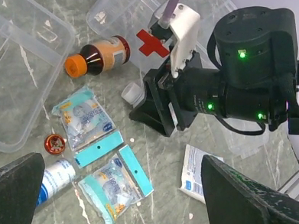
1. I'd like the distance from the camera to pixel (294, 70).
About 0.29 metres.
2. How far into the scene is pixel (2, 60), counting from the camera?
About 0.37 metres.
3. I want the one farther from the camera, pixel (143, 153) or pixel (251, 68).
Pixel (143, 153).
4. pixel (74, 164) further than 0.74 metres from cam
Nope.
